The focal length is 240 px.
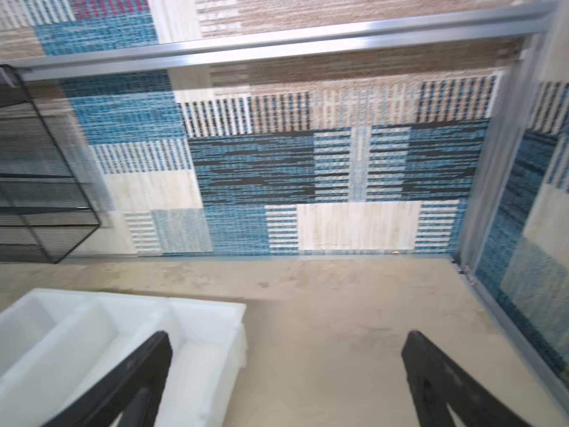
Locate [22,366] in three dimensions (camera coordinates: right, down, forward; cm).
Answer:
(-30.9, 16.9, 29.0)

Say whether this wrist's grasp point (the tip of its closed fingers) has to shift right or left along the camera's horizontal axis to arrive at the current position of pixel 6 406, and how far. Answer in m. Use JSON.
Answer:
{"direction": "left", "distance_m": 0.307}

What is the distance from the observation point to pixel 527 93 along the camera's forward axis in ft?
1.130

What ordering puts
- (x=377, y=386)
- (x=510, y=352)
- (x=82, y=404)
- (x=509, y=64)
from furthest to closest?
(x=509, y=64) → (x=510, y=352) → (x=377, y=386) → (x=82, y=404)

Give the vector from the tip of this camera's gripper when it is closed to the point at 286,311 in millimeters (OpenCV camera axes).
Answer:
(3, 107, 320)

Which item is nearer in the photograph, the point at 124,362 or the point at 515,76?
the point at 124,362

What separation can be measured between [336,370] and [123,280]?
464 millimetres

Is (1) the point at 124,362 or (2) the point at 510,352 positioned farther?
(2) the point at 510,352

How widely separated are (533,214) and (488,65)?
222 mm

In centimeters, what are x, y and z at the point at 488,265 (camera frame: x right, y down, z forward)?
(38.8, 9.2, 45.1)

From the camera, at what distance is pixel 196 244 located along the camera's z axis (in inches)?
23.16

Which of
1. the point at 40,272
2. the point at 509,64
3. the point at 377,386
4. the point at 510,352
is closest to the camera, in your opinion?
the point at 377,386

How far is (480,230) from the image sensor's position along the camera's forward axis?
0.457m

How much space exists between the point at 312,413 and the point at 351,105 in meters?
0.426

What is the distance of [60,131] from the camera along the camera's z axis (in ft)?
1.616

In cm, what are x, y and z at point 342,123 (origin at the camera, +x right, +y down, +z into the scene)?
(10.4, -15.1, 42.9)

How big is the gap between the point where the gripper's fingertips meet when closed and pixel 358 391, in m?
0.279

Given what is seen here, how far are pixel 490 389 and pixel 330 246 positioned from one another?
0.324 metres

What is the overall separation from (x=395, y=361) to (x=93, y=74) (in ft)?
2.025

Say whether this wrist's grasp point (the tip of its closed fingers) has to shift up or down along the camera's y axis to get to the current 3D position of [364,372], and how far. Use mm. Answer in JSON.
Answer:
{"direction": "down", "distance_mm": 149}

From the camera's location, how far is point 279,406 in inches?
11.78

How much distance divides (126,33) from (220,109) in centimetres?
17.8

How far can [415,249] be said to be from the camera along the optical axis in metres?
0.527

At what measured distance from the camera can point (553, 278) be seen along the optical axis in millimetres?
327

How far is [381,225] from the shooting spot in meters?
0.512

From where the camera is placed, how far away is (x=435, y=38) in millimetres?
321

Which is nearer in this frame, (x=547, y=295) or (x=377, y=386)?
(x=377, y=386)
